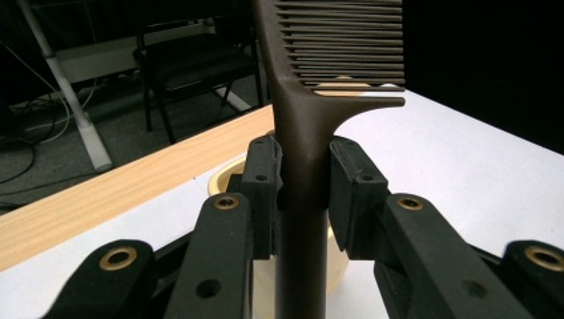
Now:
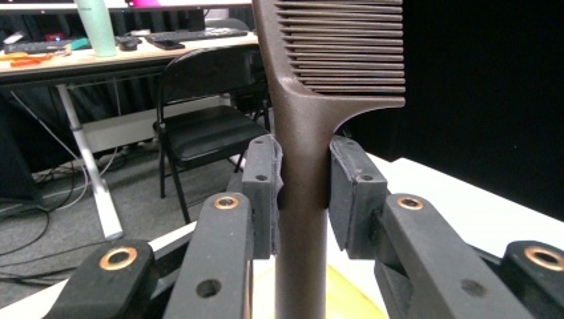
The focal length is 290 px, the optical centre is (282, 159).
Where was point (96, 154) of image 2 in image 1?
[75, 86]
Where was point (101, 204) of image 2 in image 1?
[87, 137]
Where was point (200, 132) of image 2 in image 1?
[184, 61]
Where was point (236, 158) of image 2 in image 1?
[222, 91]
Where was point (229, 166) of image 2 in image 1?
[215, 100]
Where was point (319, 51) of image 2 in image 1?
moved
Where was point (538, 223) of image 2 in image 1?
[506, 142]
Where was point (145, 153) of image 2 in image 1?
[127, 86]
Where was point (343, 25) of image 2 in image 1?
moved
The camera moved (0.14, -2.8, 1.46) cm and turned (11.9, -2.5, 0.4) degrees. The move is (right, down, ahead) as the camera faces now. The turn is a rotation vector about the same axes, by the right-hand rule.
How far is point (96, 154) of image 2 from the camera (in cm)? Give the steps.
In image 1: (75, 86)
Lens distortion: small
With the camera's turn undone = (75, 86) rotated by (-11.9, 2.5, -0.4) degrees = (99, 150)
Shift in y = 150 - 154 = -4 px, too small to triangulate
Depth ≈ 164.5 cm
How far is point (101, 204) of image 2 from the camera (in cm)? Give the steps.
In image 1: (87, 137)
Lens distortion: small
With the camera's turn undone = (87, 137) rotated by (-11.9, 2.5, -0.4) degrees = (104, 199)
Shift in y = 199 - 204 = -5 px, too small to triangulate
Depth ≈ 137.5 cm
